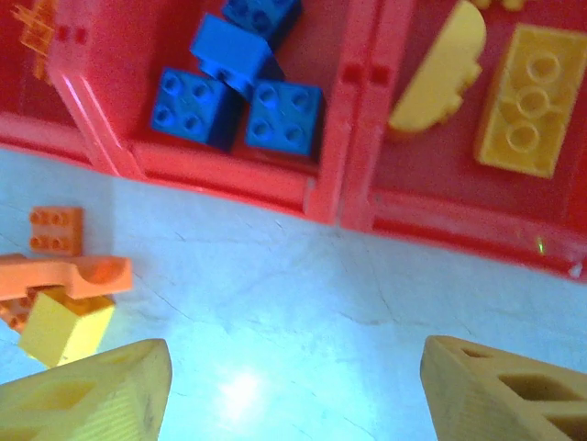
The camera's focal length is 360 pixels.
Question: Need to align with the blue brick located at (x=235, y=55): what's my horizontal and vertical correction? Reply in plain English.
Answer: 2.7 centimeters left and 6.8 centimeters up in the tool frame.

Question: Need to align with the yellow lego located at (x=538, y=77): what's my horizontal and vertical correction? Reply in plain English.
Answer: 11.2 centimeters right and 5.9 centimeters up in the tool frame.

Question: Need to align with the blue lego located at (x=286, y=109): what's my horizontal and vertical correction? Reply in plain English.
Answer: 0.3 centimeters left and 4.5 centimeters up in the tool frame.

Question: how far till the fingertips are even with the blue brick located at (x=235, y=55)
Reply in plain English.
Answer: Roughly 11.5 centimeters ahead of the tips.

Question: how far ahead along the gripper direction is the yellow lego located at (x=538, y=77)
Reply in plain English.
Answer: It's 10.8 centimeters.

